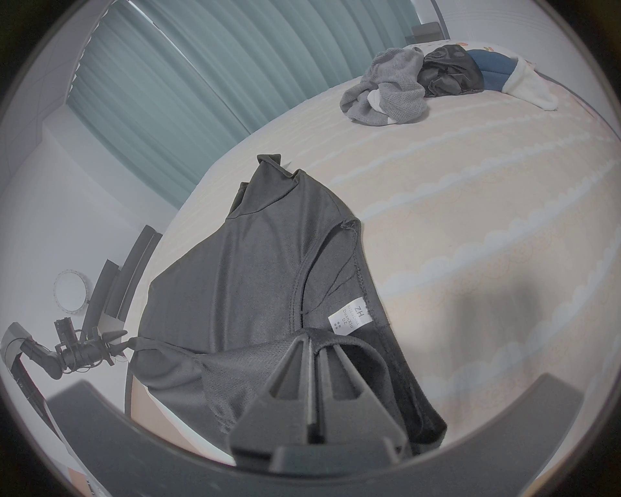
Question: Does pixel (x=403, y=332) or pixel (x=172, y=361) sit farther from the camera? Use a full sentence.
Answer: Seen from the camera, of pixel (x=403, y=332) and pixel (x=172, y=361) the further one is pixel (x=172, y=361).

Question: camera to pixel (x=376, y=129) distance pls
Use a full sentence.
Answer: The distance from the camera to pixel (x=376, y=129) comes out to 24.0 centimetres.

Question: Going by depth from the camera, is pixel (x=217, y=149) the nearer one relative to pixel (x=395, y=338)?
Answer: no

